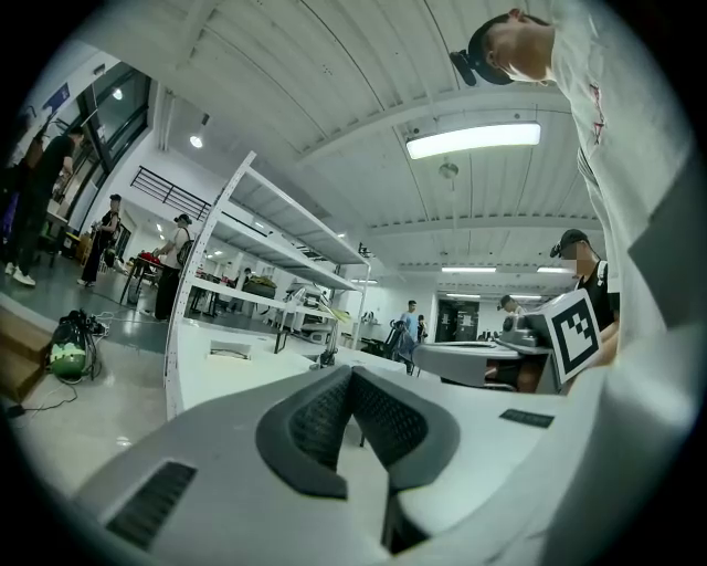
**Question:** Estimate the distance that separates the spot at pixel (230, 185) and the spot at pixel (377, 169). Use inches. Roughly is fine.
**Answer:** Around 70 inches, point to point.

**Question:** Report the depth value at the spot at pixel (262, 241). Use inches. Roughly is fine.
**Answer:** Roughly 43 inches.

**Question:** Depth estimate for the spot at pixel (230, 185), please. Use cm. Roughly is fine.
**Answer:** Approximately 86 centimeters.

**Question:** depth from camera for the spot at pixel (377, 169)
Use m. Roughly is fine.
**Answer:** Depth: 1.94 meters.

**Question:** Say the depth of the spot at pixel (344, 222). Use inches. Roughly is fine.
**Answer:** Maybe 112 inches.

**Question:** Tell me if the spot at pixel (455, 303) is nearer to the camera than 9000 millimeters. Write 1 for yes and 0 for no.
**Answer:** 1

